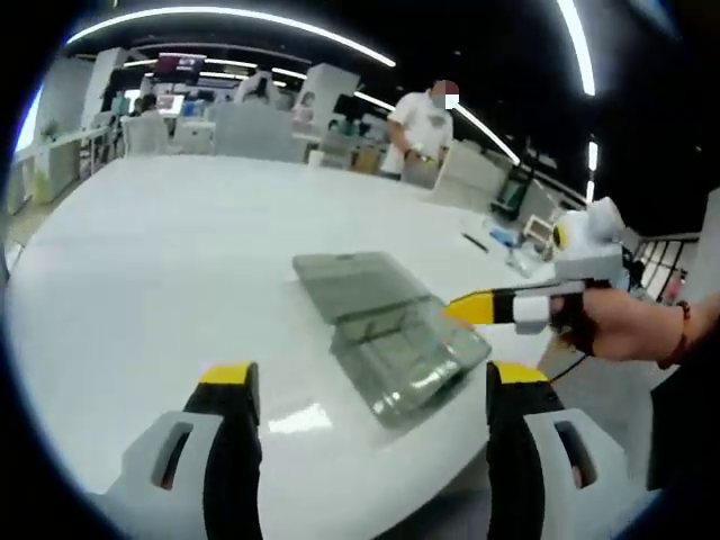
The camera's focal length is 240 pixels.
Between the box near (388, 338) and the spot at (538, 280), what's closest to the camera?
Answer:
box near (388, 338)
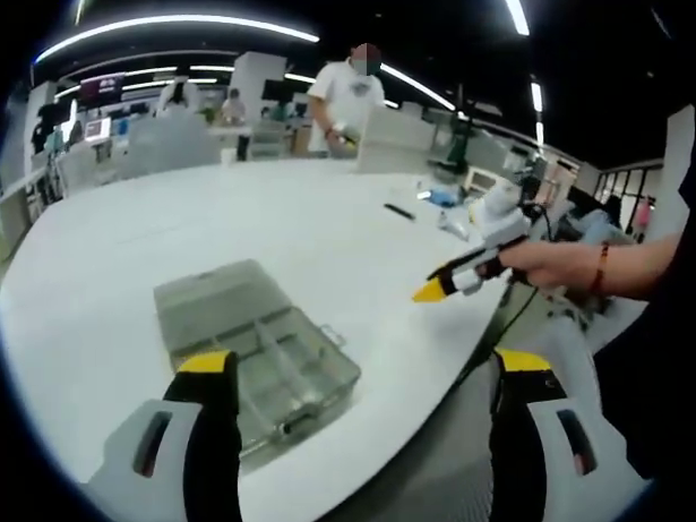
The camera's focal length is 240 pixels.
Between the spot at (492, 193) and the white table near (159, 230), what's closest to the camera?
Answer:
spot at (492, 193)
